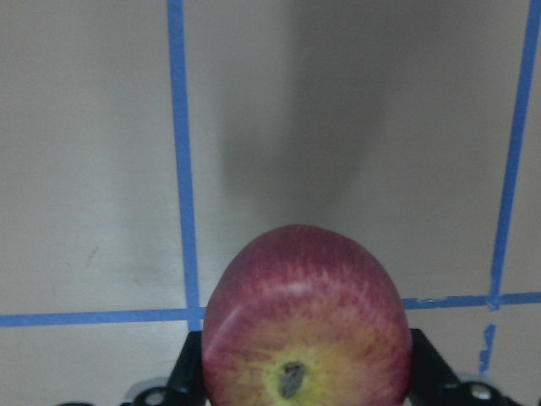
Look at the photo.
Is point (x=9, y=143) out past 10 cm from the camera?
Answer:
yes
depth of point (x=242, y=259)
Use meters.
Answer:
0.138
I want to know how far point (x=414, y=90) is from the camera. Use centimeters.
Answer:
27.0
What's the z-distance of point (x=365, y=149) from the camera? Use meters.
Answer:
0.278
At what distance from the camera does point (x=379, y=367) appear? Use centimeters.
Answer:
11.9
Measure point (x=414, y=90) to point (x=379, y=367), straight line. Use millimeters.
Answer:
209
